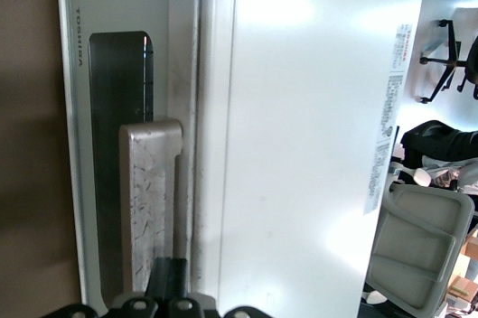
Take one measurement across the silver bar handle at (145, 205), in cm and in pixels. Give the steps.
Physical size: about 2.4 cm
Endpoints: (121, 205), (173, 205)
Size in pixels = 173 - 121 = 52 px
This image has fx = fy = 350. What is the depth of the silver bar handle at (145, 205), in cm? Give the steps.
Depth = focal length * physical size / size in pixels = 350 * 2.4 / 52 = 16.2 cm
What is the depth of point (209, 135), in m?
0.154
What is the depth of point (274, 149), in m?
0.183
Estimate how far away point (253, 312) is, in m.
0.101
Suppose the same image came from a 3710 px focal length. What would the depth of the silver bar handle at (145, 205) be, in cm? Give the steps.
Depth = focal length * physical size / size in pixels = 3710 * 2.4 / 52 = 171.2 cm
